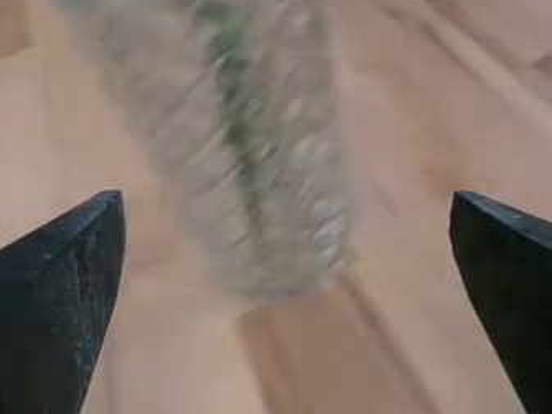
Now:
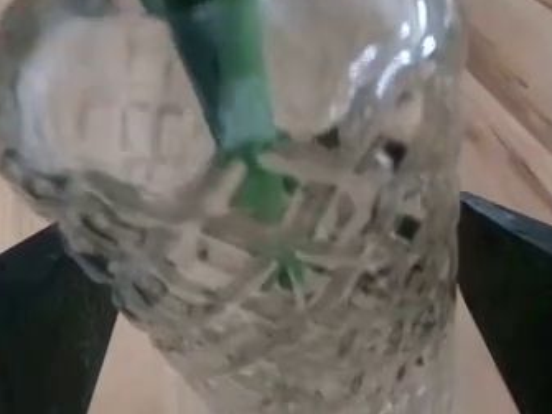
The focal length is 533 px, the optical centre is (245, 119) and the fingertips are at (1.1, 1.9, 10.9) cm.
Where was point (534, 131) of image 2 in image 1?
[440, 9]
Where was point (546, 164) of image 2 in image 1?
[446, 29]
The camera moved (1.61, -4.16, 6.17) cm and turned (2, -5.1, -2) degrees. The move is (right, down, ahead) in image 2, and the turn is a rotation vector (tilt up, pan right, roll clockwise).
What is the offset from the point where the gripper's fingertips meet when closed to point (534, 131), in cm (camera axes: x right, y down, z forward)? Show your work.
Same point in image 1: (440, 9)
Lens distortion: small
With the camera's turn undone = (440, 9) rotated by (-2, 5.1, 2) degrees = (498, 32)
Disparity in y = 32 - 131 = -99 px
Pixels from centre = 32 - 119 = -87 px
Depth = (focal length · move down - pixels from centre · move ahead) / disparity = (533 · (-4.16) - (-87) · 6.17) / (-99) = (-2217.28 - (-536.79)) / (-99) = -1680.49 / (-99) = 17.0 cm
Right of the camera = (x - centre x) · depth / focal length = (534 - 245) · 17.0 / 533 = 9.2 cm
Down from the camera = (y - centre y) · depth / focal length = (131 - 119) · 17.0 / 533 = 0.4 cm
From the fingertips = (right, down, depth) - fingertips = (9.2, 0.4, 17.0) - (1.1, 1.9, 10.9) = (8.1, -1.5, 6.1) cm
Would closing now pinch that exact spot? no
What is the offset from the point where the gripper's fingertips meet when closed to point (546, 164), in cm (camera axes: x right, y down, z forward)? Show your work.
Same point in image 1: (446, 29)
Lens distortion: small
With the camera's turn undone = (446, 29) rotated by (-2, 5.1, 2) degrees = (504, 53)
Disparity in y = 53 - 164 = -111 px
Pixels from centre = 53 - 119 = -66 px
Depth = (focal length · move down - pixels from centre · move ahead) / disparity = (533 · (-4.16) - (-66) · 6.17) / (-111) = (-2217.28 - (-407.22)) / (-111) = -1810.06 / (-111) = 16.3 cm
Right of the camera = (x - centre x) · depth / focal length = (546 - 245) · 16.3 / 533 = 9.2 cm
Down from the camera = (y - centre y) · depth / focal length = (164 - 119) · 16.3 / 533 = 1.4 cm
From the fingertips = (right, down, depth) - fingertips = (9.2, 1.4, 16.3) - (1.1, 1.9, 10.9) = (8.1, -0.5, 5.4) cm
Would closing now pinch that exact spot? no
